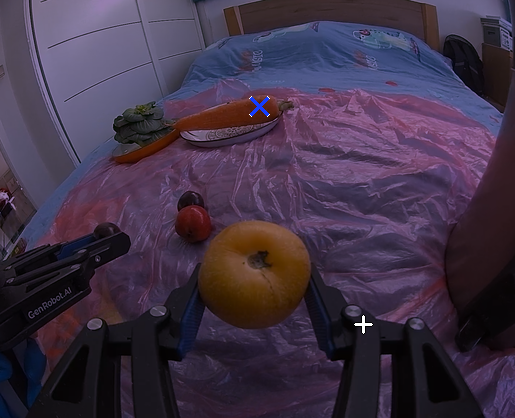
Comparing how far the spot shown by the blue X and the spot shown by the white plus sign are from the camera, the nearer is the spot shown by the white plus sign.
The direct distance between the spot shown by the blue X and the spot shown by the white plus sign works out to 13.6 inches.
